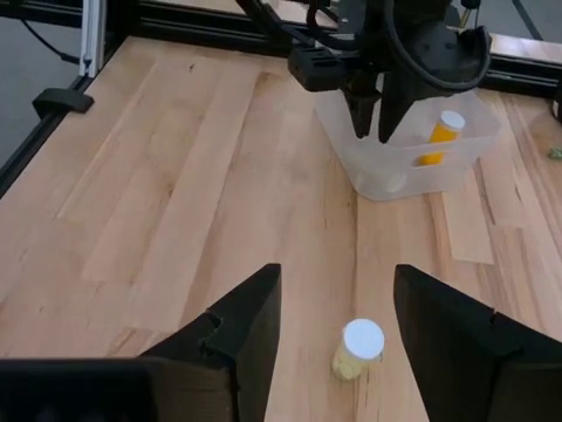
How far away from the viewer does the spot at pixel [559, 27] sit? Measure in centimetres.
256.3 cm
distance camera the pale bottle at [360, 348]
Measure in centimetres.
23.3 cm
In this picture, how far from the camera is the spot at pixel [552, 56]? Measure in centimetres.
59.7 cm
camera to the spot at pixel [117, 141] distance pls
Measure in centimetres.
42.1 cm
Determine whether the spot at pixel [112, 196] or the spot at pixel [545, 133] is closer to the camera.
the spot at pixel [112, 196]
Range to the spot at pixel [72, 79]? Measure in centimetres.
50.3 cm
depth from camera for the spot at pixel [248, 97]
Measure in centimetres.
48.3 cm
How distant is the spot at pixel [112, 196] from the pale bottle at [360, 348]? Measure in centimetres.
27.2 cm
